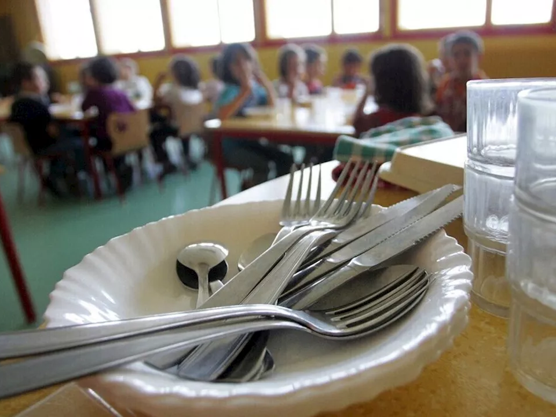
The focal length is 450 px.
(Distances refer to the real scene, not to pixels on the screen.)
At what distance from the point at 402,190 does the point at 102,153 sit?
109 inches

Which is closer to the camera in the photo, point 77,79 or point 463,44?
point 463,44

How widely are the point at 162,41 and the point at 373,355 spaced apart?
22.0ft

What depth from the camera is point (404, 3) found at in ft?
14.6

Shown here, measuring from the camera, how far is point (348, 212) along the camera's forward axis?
46cm

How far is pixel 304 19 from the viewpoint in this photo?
17.2 ft

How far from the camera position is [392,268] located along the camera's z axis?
0.35 metres

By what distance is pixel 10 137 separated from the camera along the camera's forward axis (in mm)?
3190

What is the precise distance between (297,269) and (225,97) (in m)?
2.58

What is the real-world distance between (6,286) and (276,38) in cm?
429

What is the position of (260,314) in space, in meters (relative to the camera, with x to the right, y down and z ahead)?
(-0.01, 0.06, 0.27)

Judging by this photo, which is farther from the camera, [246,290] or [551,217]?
[246,290]

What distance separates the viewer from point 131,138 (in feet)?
9.80

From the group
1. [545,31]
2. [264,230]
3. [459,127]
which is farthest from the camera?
[545,31]

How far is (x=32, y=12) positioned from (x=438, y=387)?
881 centimetres

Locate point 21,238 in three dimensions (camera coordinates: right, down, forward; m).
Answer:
(-1.43, 0.17, 2.62)

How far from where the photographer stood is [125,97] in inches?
125

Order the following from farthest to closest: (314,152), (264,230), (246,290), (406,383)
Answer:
(314,152) → (264,230) → (246,290) → (406,383)

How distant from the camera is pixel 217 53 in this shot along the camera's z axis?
19.3 feet

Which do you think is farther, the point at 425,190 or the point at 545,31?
the point at 545,31

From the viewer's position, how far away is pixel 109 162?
3091 millimetres

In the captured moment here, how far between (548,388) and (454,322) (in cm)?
8

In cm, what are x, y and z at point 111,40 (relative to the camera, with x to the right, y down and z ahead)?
(-248, -251, 693)
